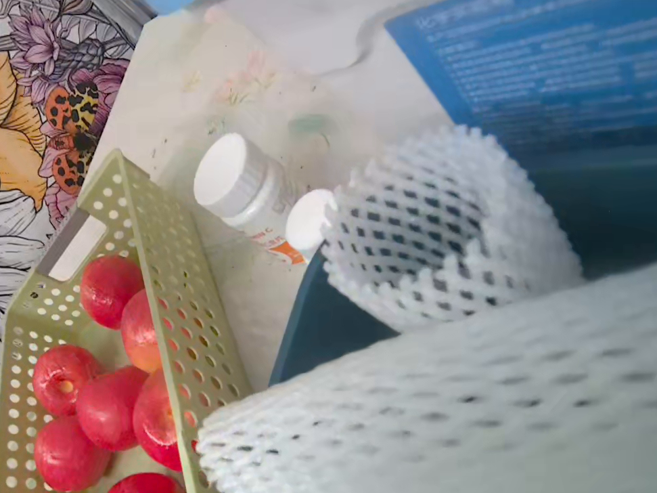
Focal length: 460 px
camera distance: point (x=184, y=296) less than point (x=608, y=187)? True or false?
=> False.
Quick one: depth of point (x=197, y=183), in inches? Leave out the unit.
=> 10.3
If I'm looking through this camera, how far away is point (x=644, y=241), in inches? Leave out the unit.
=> 7.6
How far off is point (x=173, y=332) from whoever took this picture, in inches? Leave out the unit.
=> 9.4
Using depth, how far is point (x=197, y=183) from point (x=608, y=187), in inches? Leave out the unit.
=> 7.1
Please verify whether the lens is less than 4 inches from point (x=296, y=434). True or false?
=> False.
